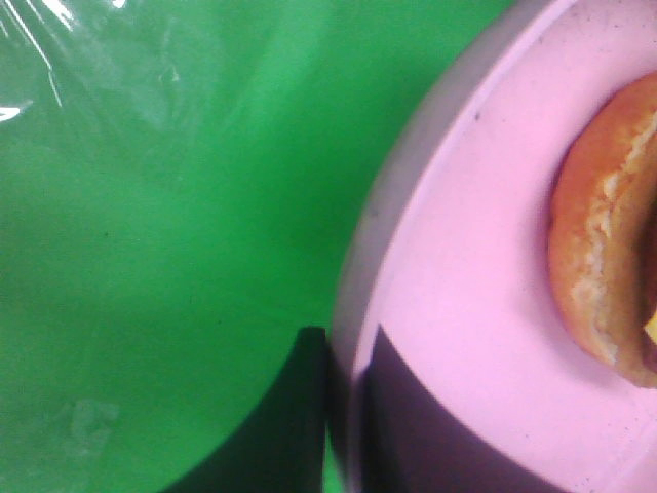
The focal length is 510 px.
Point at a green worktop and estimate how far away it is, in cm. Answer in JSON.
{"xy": [155, 258], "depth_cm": 19.5}
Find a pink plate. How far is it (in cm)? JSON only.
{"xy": [462, 258], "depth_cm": 13.4}
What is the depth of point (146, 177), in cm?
18.7
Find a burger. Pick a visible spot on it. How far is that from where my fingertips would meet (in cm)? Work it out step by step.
Where the fingertips would meet: pixel (329, 361), depth: about 12.0 cm
Burger: pixel (601, 258), depth: about 13.9 cm
Ahead = object depth - fingertip depth = 13.9 - 12.0 = 1.9 cm
Right of the fingertips: about 7.3 cm
Down from the fingertips: about -2.3 cm
Distance = sqrt(ahead^2 + right^2 + down^2) = sqrt(1.9^2 + 7.3^2 + (-2.3)^2) = 7.9 cm
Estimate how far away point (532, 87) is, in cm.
12.5
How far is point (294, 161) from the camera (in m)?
0.212
